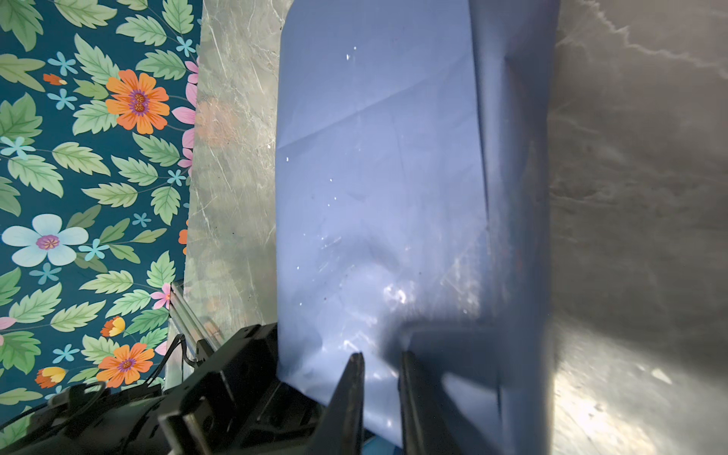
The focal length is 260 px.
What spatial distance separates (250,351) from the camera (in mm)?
152

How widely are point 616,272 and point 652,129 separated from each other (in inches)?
2.39

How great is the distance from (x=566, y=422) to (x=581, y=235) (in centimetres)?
8.9

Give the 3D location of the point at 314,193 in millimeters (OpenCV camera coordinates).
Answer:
(-34, -13, 129)

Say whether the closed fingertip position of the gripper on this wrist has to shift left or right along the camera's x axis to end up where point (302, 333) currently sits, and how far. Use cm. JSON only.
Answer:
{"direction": "left", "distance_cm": 3.9}

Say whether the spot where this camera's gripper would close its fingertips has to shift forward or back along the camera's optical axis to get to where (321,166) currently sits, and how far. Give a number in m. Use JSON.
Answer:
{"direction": "forward", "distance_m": 0.033}

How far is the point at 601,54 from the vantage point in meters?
0.120

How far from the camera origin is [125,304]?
53.4cm

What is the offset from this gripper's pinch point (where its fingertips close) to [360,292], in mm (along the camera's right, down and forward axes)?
(-8, -22, 12)

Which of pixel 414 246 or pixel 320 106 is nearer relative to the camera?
pixel 414 246

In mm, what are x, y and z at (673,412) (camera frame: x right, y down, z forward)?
(122, 76, 105)

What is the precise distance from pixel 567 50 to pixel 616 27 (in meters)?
0.019

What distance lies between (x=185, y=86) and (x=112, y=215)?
0.932ft

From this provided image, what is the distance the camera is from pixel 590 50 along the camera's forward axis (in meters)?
0.123

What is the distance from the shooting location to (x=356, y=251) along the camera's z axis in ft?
0.357

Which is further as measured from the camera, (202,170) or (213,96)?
(202,170)

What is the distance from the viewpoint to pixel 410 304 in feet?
0.302

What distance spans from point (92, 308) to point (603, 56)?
2.656ft

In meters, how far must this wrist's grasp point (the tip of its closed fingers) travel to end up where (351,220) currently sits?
0.055

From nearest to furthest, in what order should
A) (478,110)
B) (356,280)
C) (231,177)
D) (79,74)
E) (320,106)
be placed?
(478,110), (356,280), (320,106), (231,177), (79,74)

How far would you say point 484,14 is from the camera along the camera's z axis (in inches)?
3.24

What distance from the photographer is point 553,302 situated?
13.1 centimetres

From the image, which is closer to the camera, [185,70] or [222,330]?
[222,330]

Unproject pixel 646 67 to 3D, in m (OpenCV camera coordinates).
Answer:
(0.116, -0.063, 0.111)

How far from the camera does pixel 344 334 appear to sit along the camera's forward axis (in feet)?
0.365

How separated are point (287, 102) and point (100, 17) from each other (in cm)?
58.1

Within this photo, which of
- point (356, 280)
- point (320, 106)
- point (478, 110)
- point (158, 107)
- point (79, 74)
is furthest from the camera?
point (158, 107)
